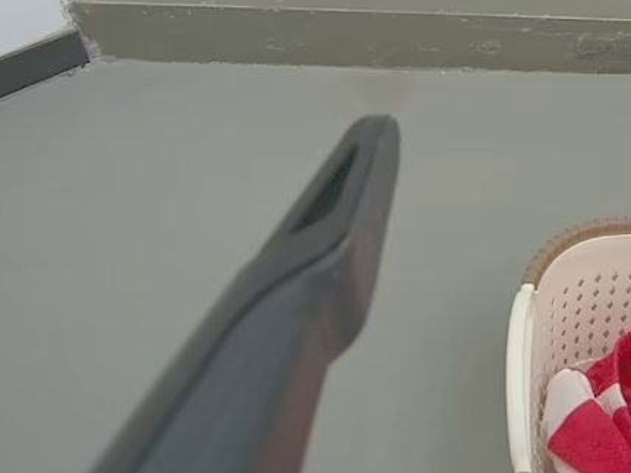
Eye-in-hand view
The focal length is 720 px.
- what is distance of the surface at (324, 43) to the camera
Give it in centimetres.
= 79.3
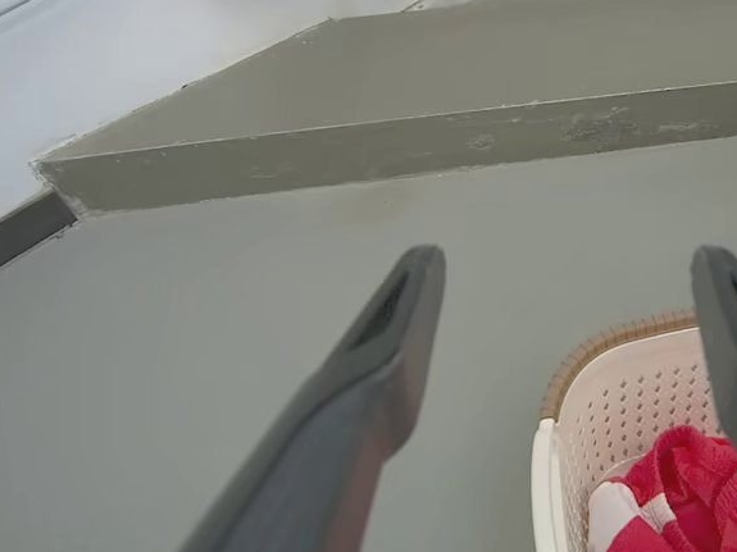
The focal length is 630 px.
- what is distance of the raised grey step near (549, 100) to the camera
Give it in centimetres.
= 62.0
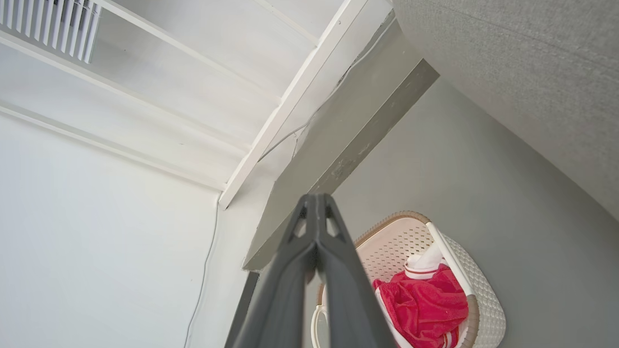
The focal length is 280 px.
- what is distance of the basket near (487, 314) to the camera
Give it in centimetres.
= 32.6
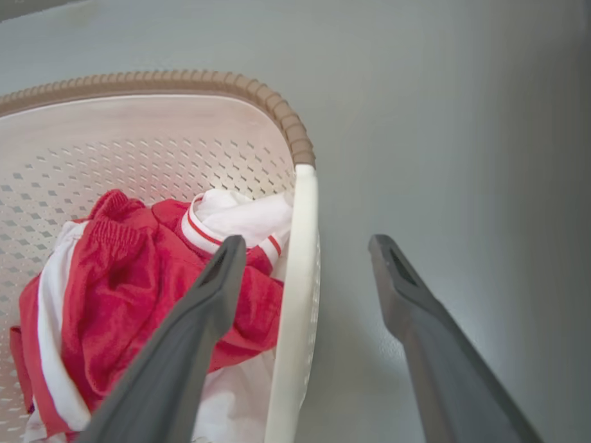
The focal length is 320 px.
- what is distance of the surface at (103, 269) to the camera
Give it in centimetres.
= 20.9
